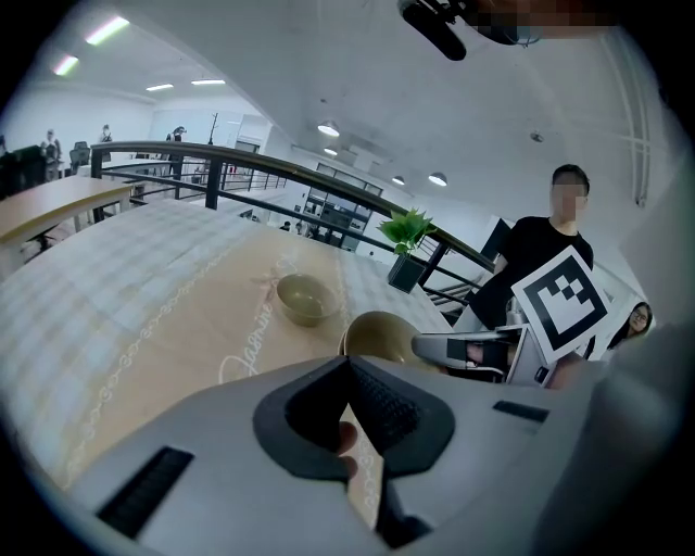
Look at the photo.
From the camera's viewpoint, the closer of the potted green plant at (405,232) and the railing at (218,163) is the potted green plant.
The distance from the potted green plant at (405,232) to the railing at (218,163) is 91.0 cm.
The range from the camera to the surface at (261,384) is 6.4 cm.
Measured point to point, the surface at (198,254) and the surface at (261,384) are 41.0 cm apart.
The range from the camera to the surface at (199,331) is 18.6 cm.
From the camera's viewpoint, the farther of the surface at (419,364) and the surface at (400,220) is the surface at (400,220).
The camera's distance to the surface at (198,254) is greater than its distance to the surface at (387,353) by 11.8 cm.
Measured from the camera, the surface at (348,298) is 41.2 cm away.
